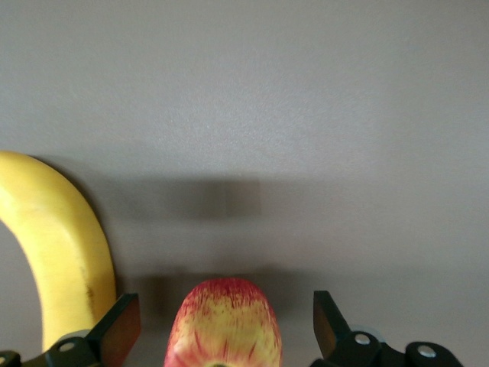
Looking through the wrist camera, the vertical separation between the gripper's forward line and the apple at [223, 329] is 0.013 m down.
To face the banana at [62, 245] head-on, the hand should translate 0.095 m left and 0.028 m up.
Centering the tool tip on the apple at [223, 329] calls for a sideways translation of 0.002 m left.
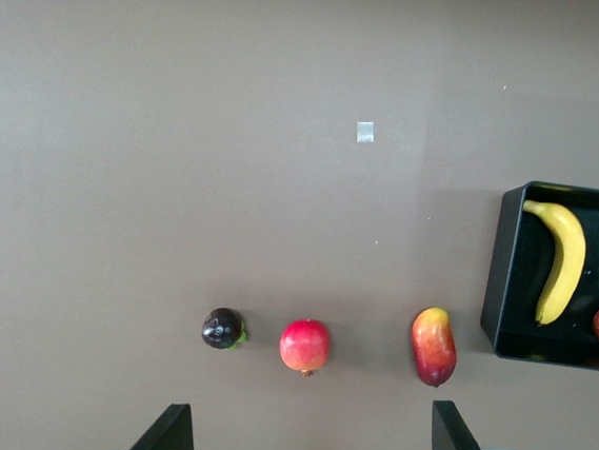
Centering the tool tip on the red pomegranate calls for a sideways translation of 0.043 m left.
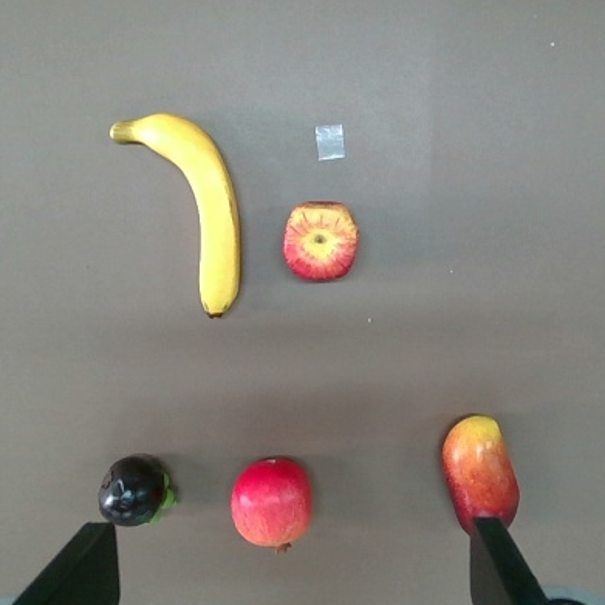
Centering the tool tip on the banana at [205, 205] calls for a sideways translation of 0.103 m left.
